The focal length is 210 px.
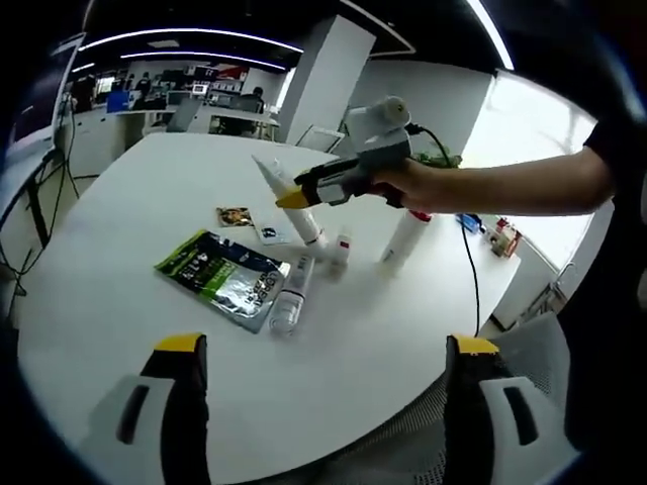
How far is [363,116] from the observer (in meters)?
0.202

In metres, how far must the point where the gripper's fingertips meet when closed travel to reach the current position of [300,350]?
0.111

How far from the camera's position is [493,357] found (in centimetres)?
7.0

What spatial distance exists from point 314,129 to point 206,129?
1464 millimetres

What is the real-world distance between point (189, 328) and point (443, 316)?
1.285 feet

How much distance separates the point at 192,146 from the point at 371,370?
870 mm

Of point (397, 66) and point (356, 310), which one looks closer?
point (356, 310)

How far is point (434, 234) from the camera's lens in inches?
27.05

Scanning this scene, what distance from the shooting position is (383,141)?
8.25 inches

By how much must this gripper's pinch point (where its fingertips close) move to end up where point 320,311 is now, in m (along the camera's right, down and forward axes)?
(-0.006, 0.039, 0.141)

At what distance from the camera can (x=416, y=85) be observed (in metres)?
2.334

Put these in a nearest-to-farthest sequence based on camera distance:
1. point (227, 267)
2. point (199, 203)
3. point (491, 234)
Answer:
point (227, 267) < point (199, 203) < point (491, 234)

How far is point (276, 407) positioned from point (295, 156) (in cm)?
92.9

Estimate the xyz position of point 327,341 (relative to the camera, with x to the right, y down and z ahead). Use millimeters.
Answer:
(-1, 115, 231)

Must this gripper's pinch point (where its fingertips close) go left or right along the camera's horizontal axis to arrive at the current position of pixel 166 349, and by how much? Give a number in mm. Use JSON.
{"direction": "left", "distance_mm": 67}

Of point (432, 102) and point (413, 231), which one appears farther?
point (432, 102)

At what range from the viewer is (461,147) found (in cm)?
202.6

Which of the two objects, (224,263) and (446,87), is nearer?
(224,263)

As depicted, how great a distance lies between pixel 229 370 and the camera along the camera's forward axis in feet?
0.529

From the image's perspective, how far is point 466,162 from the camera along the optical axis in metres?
2.036

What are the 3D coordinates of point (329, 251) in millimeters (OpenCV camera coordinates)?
(2, 14, 352)

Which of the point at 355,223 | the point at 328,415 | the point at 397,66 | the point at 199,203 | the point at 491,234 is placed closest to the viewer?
the point at 328,415

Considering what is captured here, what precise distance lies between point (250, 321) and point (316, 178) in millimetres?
217

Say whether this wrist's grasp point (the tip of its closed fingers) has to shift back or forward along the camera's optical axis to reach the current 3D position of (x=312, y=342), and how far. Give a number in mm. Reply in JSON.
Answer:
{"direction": "forward", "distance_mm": 99}

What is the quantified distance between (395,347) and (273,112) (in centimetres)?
563.1

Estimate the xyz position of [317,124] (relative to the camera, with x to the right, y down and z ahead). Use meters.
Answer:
(-0.139, -1.660, 2.689)

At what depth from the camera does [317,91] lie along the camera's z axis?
2.337 metres
